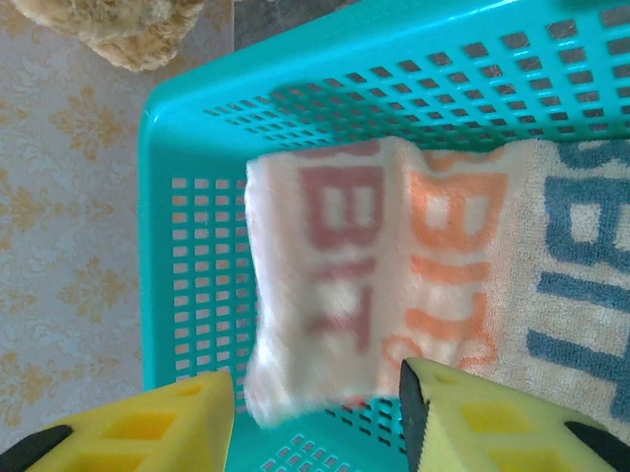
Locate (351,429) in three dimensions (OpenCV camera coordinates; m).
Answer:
(0.028, 0.130, 0.261)

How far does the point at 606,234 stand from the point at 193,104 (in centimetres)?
18.6

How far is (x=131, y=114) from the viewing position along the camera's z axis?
13.54 inches

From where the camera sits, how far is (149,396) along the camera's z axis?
0.251 ft

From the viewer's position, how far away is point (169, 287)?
0.239m

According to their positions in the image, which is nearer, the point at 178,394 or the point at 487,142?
the point at 178,394

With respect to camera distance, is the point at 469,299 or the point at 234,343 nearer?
the point at 469,299

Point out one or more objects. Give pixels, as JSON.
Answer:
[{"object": "folded towel", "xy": [394, 276]}]

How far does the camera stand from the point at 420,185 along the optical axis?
17.3cm

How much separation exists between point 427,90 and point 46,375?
0.356 meters

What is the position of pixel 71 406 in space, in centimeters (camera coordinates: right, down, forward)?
(-20.7, 14.7, 33.2)

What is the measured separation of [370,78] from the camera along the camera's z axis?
0.439 feet

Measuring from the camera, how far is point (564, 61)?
0.107 meters

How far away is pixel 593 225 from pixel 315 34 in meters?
0.120

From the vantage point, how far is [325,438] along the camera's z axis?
0.887 ft

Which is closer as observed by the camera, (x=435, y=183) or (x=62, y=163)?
(x=435, y=183)

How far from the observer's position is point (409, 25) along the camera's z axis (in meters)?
0.103

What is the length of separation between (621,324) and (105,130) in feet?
1.205
